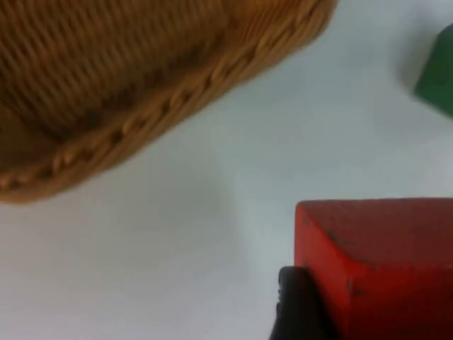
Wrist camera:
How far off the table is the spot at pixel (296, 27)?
0.069 m.

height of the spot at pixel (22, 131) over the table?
0.018 m.

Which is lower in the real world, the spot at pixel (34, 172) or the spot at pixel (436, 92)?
The spot at pixel (436, 92).

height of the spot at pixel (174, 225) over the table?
0.000 m.

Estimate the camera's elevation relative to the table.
0.251 m.

